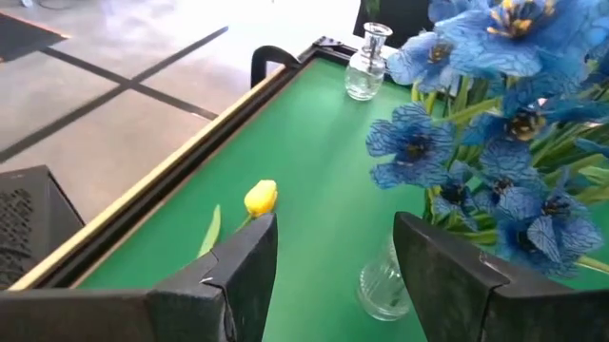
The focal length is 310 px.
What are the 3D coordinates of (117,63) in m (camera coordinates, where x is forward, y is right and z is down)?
(2.075, -1.293, -0.755)

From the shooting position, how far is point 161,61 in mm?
2155

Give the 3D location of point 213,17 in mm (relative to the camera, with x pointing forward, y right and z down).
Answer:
(2748, -844, -1407)

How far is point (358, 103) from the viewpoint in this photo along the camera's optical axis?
2.033ft

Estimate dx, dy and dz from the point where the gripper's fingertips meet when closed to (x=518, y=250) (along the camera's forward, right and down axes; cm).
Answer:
(1.7, 7.7, 1.3)

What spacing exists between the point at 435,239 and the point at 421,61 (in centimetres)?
8.6

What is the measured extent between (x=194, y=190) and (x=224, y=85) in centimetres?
180.5

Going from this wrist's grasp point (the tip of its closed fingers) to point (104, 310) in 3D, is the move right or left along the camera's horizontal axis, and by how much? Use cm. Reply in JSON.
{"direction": "left", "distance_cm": 3.4}

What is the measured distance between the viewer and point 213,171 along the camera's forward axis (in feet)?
1.459

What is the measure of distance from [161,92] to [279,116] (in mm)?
1663

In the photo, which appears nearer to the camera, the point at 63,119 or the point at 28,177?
the point at 28,177

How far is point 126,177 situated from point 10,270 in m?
0.948

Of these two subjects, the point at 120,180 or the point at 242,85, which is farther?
the point at 242,85

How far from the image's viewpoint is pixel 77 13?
246.4 cm

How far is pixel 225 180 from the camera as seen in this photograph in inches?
17.21

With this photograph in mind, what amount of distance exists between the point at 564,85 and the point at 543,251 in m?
0.064

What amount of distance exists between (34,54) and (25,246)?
2113 mm

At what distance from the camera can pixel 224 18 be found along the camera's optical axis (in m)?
2.760

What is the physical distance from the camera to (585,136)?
0.517ft

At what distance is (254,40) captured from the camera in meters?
2.559

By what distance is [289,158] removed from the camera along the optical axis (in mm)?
486

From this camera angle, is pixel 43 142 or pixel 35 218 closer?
pixel 35 218

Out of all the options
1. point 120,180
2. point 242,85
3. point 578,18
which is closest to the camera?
point 578,18

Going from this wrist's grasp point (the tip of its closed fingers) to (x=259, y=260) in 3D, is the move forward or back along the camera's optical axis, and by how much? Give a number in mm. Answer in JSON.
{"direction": "back", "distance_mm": 30}

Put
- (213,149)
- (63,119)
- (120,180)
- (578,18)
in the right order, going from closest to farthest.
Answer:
(578,18)
(213,149)
(120,180)
(63,119)

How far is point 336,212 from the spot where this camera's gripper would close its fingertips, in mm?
318

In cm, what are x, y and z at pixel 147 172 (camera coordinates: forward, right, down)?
(147.2, -77.1, -0.8)
